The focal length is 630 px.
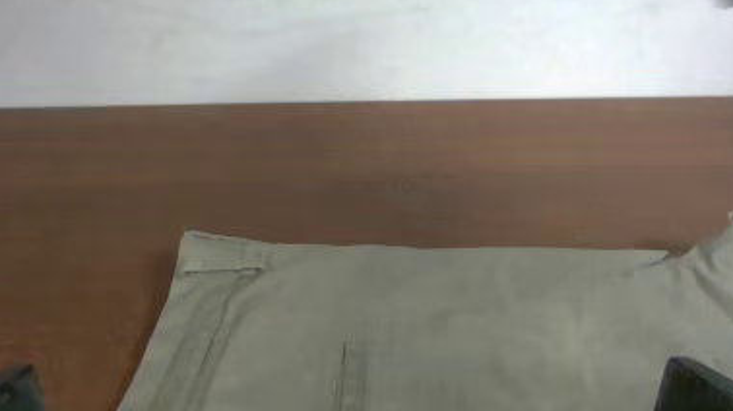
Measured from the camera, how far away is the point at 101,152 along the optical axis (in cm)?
54.6

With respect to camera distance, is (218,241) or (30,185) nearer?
(218,241)

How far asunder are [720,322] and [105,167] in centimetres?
46.6

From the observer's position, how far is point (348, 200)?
0.493 metres

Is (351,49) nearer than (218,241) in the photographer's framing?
No

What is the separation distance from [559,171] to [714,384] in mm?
483

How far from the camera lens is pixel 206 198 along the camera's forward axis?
487 millimetres

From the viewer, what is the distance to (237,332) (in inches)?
14.26

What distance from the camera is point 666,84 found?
709 millimetres

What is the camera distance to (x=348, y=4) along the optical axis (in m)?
0.613

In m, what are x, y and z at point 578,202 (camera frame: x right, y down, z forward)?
(0.169, -0.003, 0.504)

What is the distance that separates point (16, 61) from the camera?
0.595 metres

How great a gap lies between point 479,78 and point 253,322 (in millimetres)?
411

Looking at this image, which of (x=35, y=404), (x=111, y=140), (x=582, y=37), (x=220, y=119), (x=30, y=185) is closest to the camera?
(x=35, y=404)

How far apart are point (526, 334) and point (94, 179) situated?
1.162ft

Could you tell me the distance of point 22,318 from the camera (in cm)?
36.5

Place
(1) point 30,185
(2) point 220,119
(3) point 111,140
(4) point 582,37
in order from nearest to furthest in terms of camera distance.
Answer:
1. (1) point 30,185
2. (3) point 111,140
3. (2) point 220,119
4. (4) point 582,37

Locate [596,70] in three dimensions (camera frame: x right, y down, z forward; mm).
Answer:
(253, -149, 688)

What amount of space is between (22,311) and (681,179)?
0.515 meters

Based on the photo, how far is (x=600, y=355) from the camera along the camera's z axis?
0.362 meters

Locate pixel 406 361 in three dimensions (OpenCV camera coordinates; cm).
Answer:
(2.2, 8.5, 35.0)

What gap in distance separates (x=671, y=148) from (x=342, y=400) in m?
0.433

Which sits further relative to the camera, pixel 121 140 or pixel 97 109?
pixel 97 109
